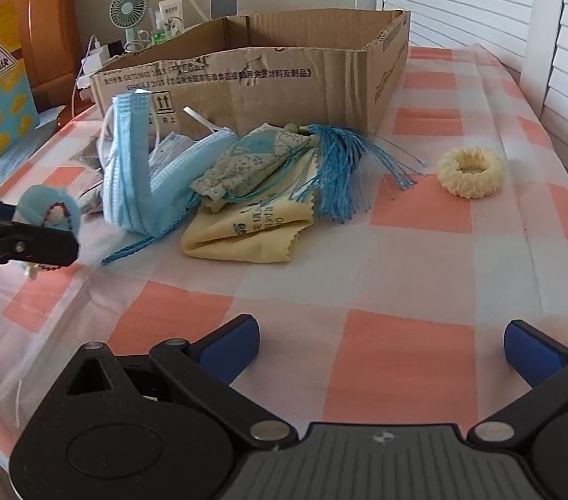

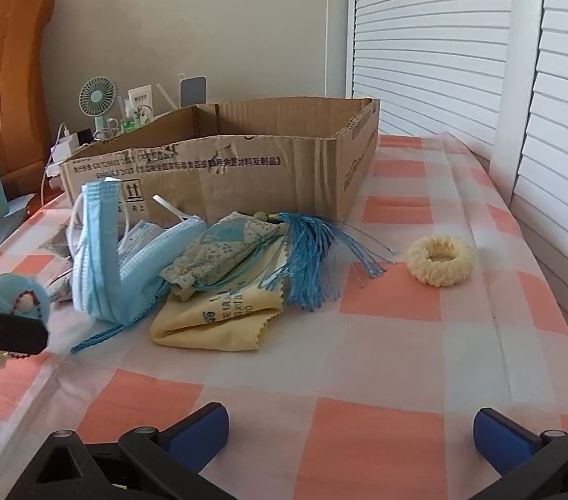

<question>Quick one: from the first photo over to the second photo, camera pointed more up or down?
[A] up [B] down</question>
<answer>A</answer>
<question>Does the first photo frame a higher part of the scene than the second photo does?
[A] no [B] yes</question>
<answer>A</answer>
